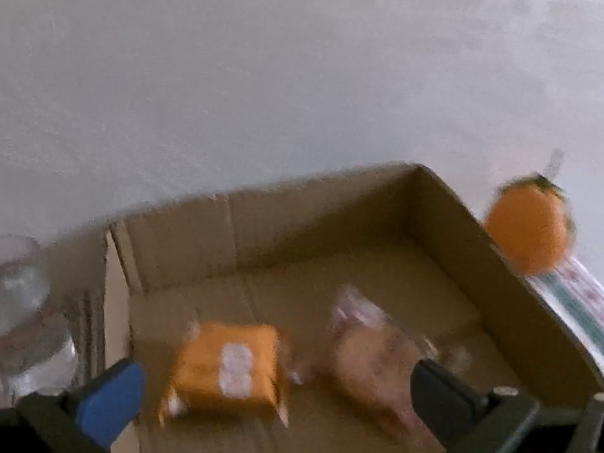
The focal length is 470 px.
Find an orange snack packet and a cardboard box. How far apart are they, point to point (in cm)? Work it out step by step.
Orange snack packet: at (228, 366), depth ~ 25.9 cm
Cardboard box: at (274, 255), depth ~ 37.7 cm
Difference in the image plane ~ 6.7 cm
Depth difference = 37.7 - 25.9 = 11.8 cm
Total distance = sqrt(difference in the image plane**2 + depth difference**2) = sqrt(6.7**2 + 11.8**2) = 13.6 cm
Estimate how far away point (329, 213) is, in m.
0.369
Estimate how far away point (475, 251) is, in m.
0.317
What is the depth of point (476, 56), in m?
0.333
